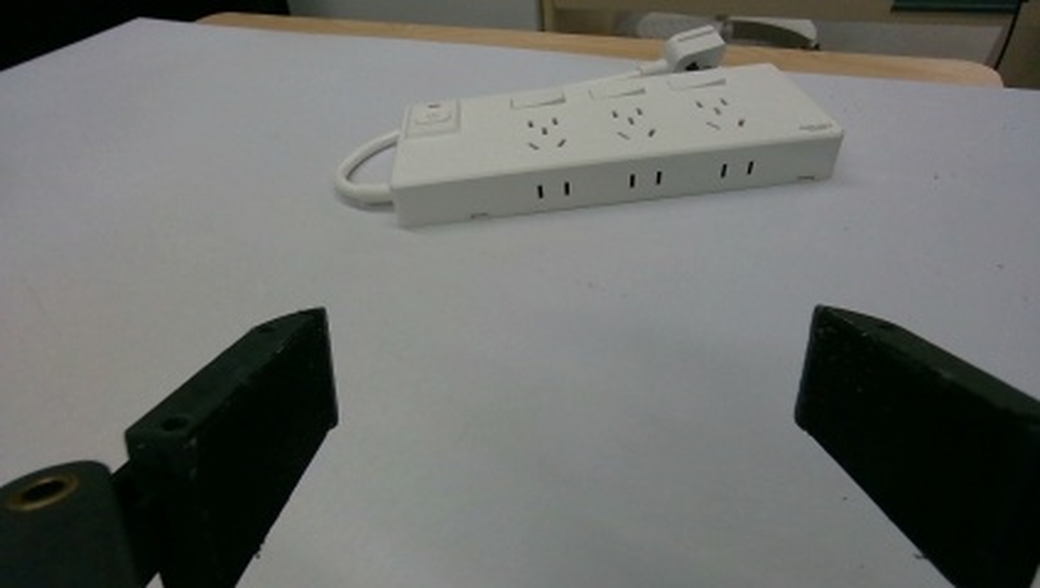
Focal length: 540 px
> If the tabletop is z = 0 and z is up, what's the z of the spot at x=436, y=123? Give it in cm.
2.6cm
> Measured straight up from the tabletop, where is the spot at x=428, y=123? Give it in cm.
2.6cm
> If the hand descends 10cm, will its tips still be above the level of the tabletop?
no
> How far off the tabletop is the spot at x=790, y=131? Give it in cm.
2.4cm
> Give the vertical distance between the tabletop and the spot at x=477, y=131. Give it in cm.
2.5cm
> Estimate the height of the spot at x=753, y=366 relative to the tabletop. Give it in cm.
0.0cm
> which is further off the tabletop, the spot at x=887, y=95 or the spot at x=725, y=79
the spot at x=725, y=79
